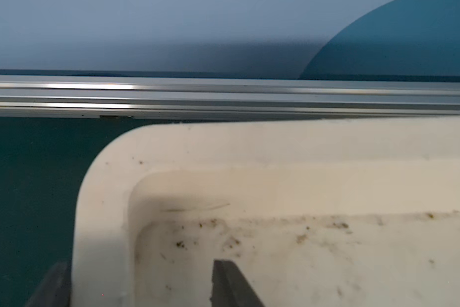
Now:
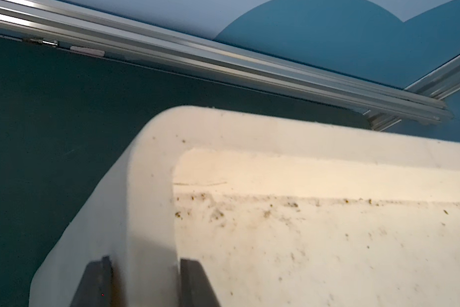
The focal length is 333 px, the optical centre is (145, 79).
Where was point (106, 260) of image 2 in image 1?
on the gripper
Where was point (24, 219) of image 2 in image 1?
out of view
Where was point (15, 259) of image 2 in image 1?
out of view
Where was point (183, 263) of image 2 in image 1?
on the gripper
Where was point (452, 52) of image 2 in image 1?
out of view
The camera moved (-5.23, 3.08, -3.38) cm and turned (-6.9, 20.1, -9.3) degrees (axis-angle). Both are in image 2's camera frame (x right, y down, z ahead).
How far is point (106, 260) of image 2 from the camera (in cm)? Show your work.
Match in image 1: it moves with the camera, so can't triangulate
Depth by eye ~ 9.3 cm
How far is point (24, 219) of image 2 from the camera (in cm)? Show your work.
Match in image 1: out of view, so can't triangulate
Depth by eye ~ 32.0 cm
